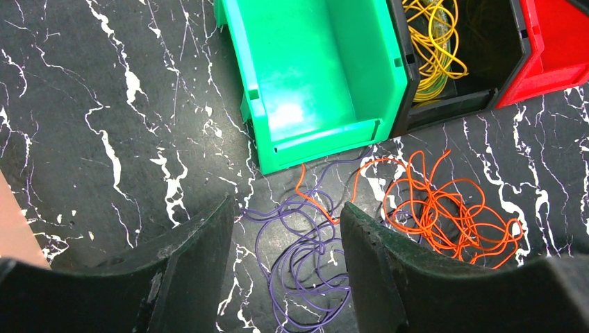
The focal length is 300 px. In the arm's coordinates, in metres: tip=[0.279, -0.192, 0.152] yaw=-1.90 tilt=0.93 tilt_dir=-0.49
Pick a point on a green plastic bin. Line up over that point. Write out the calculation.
Green plastic bin: pixel (324, 78)
Where the gripper would land: (255, 193)
Error right in the picture ≈ 0.066 m
Error up in the picture ≈ 0.111 m
Picture right, in the arm's axes = (cos(yaw), sin(yaw)) = (cos(-1.90), sin(-1.90)) = (-0.323, -0.946)
Picture up, in the arm's axes = (-sin(yaw), cos(yaw)) = (0.946, -0.323)
Move = error right * picture right + error up * picture up = 0.066 * (-0.323, -0.946) + 0.111 * (0.946, -0.323) = (0.084, -0.098) m
New position = tip + move = (0.279, -0.192) + (0.084, -0.098) = (0.363, -0.290) m
Distance to move = sqrt(0.084^2 + (-0.098)^2) = 0.129 m
Already lined up (within 0.02 m)? 0.129 >= 0.02, so no
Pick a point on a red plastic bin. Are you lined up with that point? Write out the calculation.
Red plastic bin: pixel (561, 53)
Where the gripper would land: (255, 193)
Error right in the picture ≈ 0.330 m
Error up in the picture ≈ 0.150 m
Picture right, in the arm's axes = (cos(yaw), sin(yaw)) = (cos(-1.90), sin(-1.90)) = (-0.323, -0.946)
Picture up, in the arm's axes = (-sin(yaw), cos(yaw)) = (0.946, -0.323)
Move = error right * picture right + error up * picture up = 0.330 * (-0.323, -0.946) + 0.150 * (0.946, -0.323) = (0.035, -0.361) m
New position = tip + move = (0.279, -0.192) + (0.035, -0.361) = (0.314, -0.553) m
Distance to move = sqrt(0.035^2 + (-0.361)^2) = 0.363 m
Lined up (within 0.02 m)? 0.363 >= 0.02, so no
